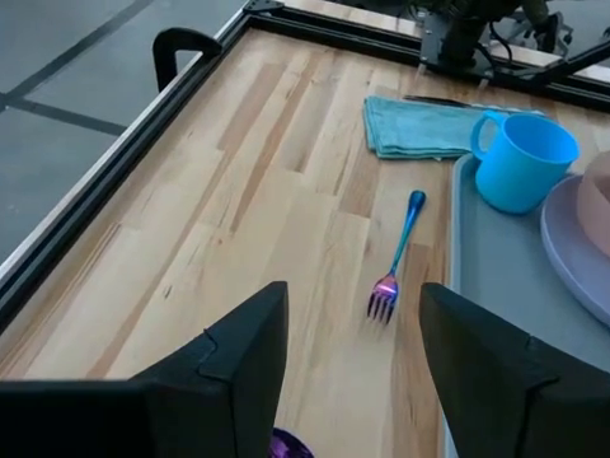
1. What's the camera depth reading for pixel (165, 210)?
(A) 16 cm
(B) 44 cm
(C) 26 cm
B
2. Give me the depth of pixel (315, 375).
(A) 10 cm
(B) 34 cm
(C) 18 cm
B
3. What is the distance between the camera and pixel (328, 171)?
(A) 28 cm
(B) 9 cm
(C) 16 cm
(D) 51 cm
D
